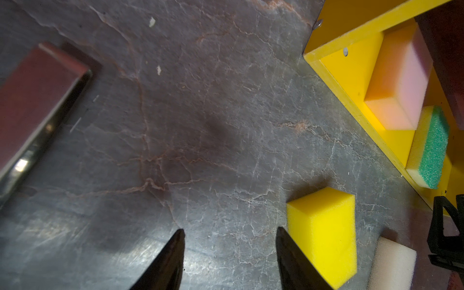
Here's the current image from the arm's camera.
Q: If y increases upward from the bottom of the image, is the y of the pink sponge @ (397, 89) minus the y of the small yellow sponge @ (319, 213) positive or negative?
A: positive
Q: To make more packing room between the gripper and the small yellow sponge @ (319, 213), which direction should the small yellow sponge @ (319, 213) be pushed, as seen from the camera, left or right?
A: right
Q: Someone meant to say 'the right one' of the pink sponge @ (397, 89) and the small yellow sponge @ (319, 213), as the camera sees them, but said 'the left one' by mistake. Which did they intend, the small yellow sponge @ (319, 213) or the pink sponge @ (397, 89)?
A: the pink sponge
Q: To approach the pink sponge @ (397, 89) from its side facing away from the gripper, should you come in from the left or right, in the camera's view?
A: right
